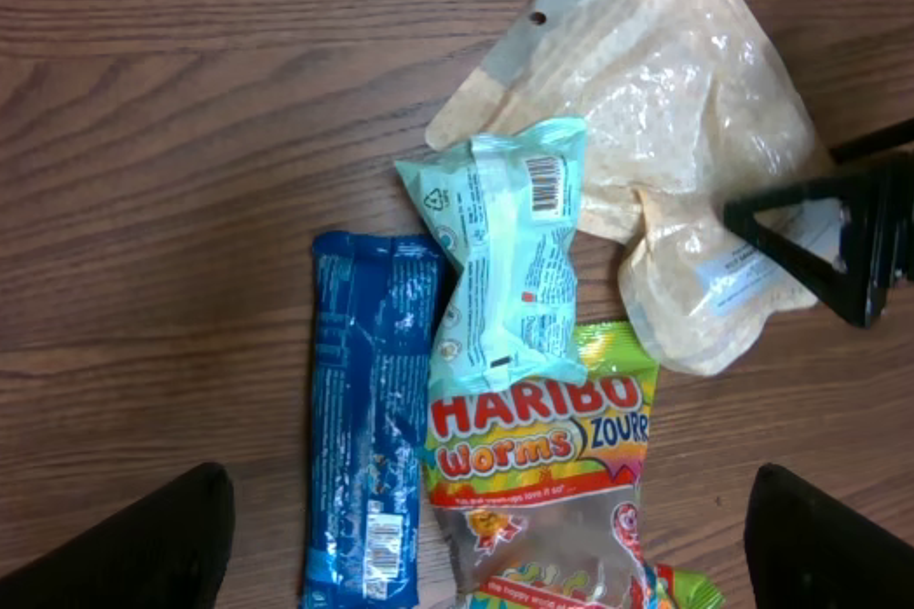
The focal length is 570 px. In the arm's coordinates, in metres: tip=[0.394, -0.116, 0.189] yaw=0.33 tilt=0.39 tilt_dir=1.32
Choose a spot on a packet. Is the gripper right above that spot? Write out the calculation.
Packet: pixel (497, 191)
Where the gripper would land: (397, 322)
Gap right in the image ≈ 0.039 m
Gap up in the image ≈ 0.058 m
Image right, in the arm's axes = (cos(yaw), sin(yaw)) = (cos(0.33), sin(0.33)) = (0.946, 0.324)
Image up, in the arm's axes = (-sin(yaw), cos(yaw)) = (-0.324, 0.946)
Move = gap right * image right + gap up * image up = 0.039 * (0.946, 0.324) + 0.058 * (-0.324, 0.946) = (0.018, 0.068) m
New position = tip + move = (0.394, -0.116) + (0.018, 0.068) = (0.412, -0.048) m
Distance to move = sqrt(0.018^2 + 0.068^2) = 0.070 m
Lined up (within 0.02 m)? 0.070 >= 0.02, so no
